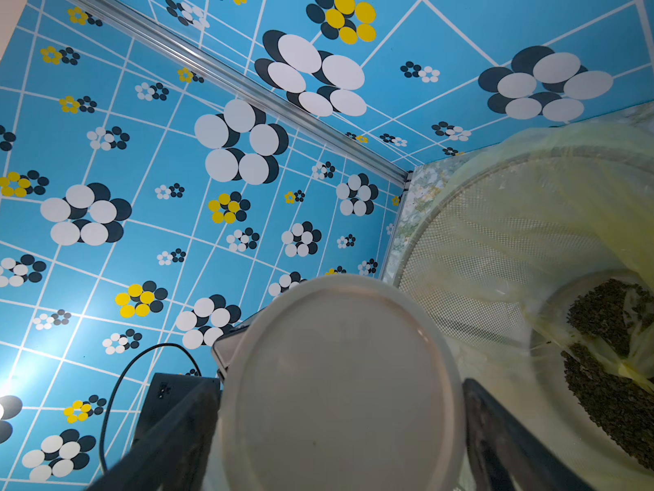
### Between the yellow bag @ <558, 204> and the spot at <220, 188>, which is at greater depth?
spot at <220, 188>

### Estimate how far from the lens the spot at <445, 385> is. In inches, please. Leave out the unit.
3.6

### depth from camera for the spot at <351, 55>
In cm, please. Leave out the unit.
51.4

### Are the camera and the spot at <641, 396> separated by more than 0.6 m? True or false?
false

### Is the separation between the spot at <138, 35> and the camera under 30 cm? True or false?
false

